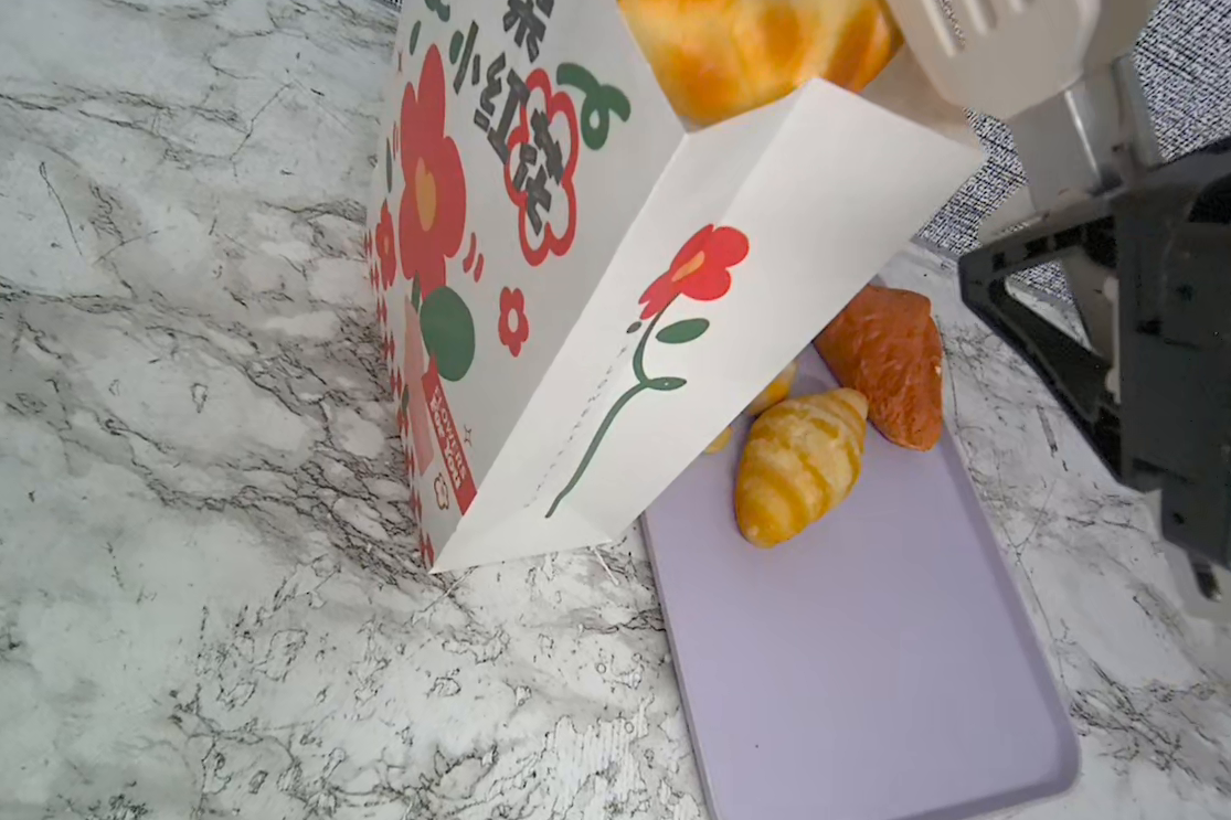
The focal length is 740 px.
> 140 mm: is the croissant located at (800, 462) wider than that? (Y/N)
N.
> What distance separates the lilac tray from the camera in mm?
439 mm.
> closest to cam between the golden knotted bun located at (734, 44) and the croissant located at (800, 462)?
The golden knotted bun.
